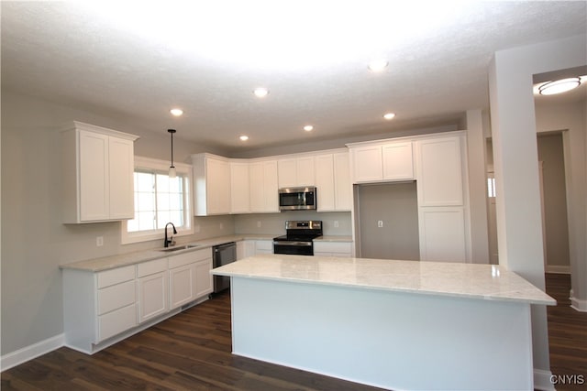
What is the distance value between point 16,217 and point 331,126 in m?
3.76

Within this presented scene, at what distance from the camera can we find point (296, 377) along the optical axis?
89.5 inches

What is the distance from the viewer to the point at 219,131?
419 cm

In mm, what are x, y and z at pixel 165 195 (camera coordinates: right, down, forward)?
(-2000, 0, 4324)

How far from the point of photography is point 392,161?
4.00m

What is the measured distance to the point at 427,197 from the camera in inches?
148

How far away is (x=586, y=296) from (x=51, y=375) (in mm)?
5822

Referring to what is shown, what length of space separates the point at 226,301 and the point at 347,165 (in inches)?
112

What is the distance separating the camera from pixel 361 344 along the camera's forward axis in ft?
7.20

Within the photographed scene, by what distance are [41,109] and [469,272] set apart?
168 inches

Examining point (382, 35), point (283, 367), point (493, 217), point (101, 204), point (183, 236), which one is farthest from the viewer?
point (493, 217)

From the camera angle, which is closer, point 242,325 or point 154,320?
point 242,325

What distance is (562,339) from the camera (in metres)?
2.79

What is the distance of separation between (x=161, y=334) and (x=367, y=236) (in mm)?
3280

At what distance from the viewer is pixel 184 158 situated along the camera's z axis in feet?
15.1

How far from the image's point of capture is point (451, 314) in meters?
1.96

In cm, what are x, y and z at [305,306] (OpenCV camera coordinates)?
(11, 95, 237)

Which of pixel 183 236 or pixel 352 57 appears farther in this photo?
pixel 183 236

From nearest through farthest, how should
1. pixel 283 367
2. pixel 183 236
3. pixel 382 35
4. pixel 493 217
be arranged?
pixel 382 35, pixel 283 367, pixel 183 236, pixel 493 217

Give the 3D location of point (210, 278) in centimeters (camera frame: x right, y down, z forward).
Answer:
(-129, 129, 429)

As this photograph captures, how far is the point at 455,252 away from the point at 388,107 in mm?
2041

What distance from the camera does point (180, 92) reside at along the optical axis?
2.72 meters

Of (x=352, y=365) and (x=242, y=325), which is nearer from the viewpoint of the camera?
(x=352, y=365)
